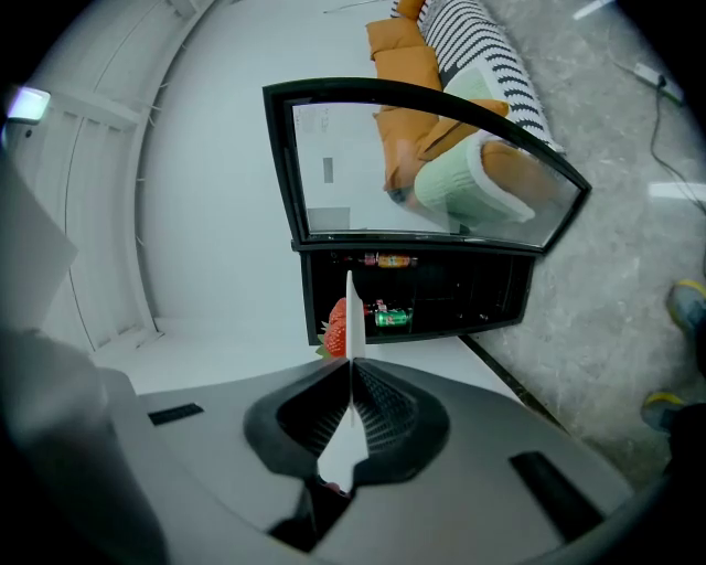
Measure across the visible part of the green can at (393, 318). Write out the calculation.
Real span ≈ 13.5 cm
Opposite edges: (375, 318), (409, 318)
Apparent span = 409 - 375 = 34 px
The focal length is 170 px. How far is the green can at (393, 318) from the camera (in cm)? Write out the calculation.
Distance = focal length × real span / apparent span = 170 × 13.5 / 34 = 67.5 cm
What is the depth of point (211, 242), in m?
0.944
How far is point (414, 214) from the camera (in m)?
0.440
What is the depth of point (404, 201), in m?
0.417
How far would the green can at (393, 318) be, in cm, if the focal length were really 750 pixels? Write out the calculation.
Distance = focal length × real span / apparent span = 750 × 13.5 / 34 = 297.8 cm
